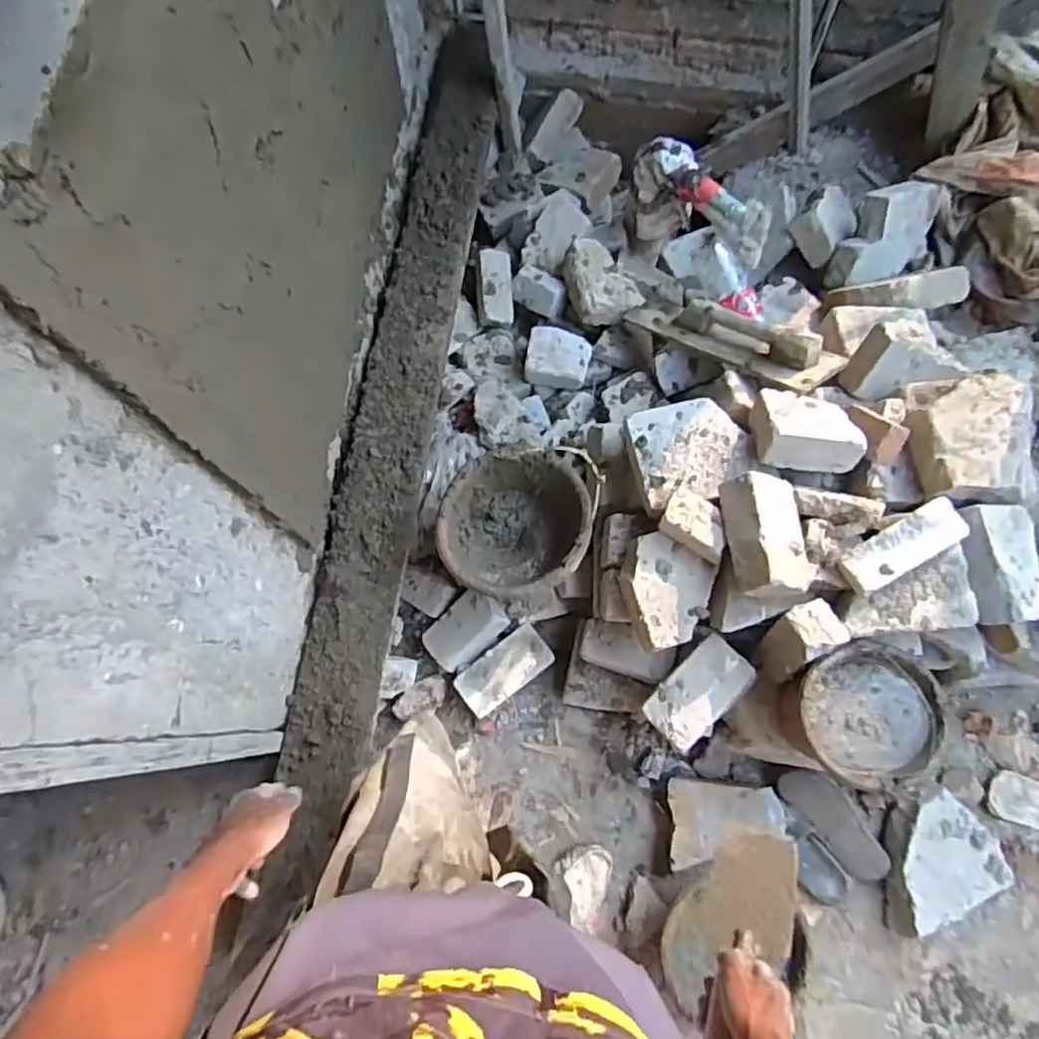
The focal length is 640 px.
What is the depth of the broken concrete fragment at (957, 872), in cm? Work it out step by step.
Edges: (938, 788), (938, 932)
Physical size ≈ 28.1 cm
Apparent size = 932 − 788 = 144 px
Distance = focal length × physical size ÷ apparent size = 640 × 28.1 ÷ 144 = 124.9 cm
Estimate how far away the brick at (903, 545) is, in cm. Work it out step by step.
Edges: (845, 579), (958, 513)
Physical size ≈ 21.4 cm
Apparent size = √((958 − 845)² + (579 − 513)²) = 131 px
Distance = focal length × physical size ÷ apparent size = 640 × 21.4 ÷ 131 = 104.5 cm
